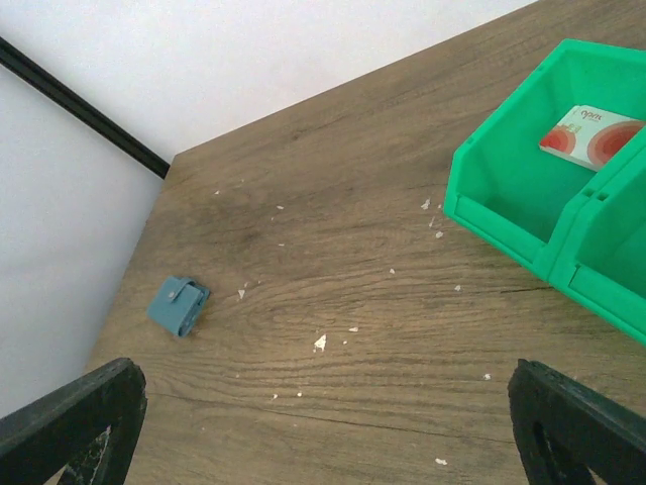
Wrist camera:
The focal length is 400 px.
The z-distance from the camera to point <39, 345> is 693 millimetres.
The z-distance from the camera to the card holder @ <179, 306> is 581 millimetres.
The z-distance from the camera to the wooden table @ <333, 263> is 483 millimetres.
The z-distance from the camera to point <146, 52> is 677 millimetres.
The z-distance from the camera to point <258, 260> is 563 millimetres.
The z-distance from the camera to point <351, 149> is 569 millimetres.
